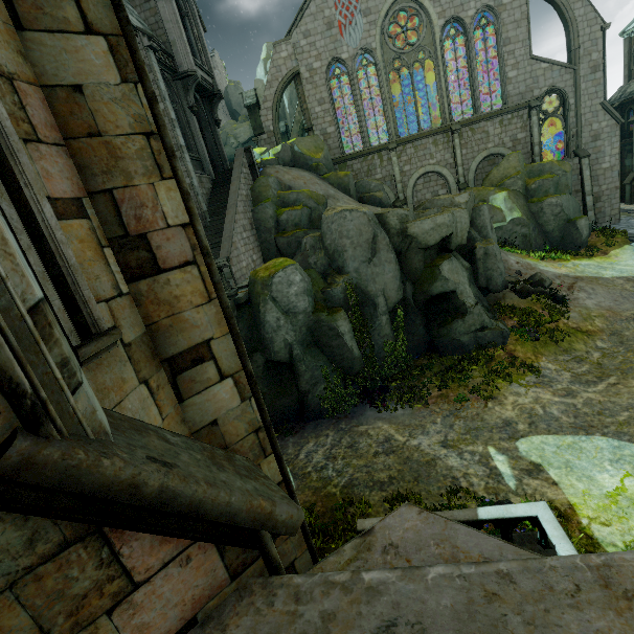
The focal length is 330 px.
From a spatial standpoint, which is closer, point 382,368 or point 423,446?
point 423,446

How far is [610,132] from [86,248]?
35.7m

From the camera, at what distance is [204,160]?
68.6 feet

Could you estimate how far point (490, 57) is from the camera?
95.2 feet

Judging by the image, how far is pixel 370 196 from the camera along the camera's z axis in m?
25.0

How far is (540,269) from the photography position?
66.8ft

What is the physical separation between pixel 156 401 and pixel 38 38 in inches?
134

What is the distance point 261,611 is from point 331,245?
14.4 m

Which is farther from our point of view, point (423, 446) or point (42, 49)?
point (423, 446)

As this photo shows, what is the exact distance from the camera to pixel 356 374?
15.0m

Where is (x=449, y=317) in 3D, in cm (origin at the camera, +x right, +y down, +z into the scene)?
(645, 2, 1631)

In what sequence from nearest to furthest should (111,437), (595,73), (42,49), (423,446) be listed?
(111,437) → (42,49) → (423,446) → (595,73)

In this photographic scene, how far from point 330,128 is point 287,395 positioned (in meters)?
23.1

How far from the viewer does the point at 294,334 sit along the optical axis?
45.4ft

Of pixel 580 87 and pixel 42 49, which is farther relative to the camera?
pixel 580 87

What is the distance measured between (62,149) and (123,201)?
1.98 ft

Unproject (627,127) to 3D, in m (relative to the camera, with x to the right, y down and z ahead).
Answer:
(28.39, -17.39, 30.28)

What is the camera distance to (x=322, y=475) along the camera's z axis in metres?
11.4

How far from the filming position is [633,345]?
1423cm

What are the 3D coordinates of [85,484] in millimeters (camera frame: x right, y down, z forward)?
(-1109, 802, 1618)

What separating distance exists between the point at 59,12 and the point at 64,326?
2.78 meters

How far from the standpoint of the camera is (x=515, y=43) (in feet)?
79.2

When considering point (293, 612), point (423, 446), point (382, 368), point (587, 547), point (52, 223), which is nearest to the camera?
point (293, 612)
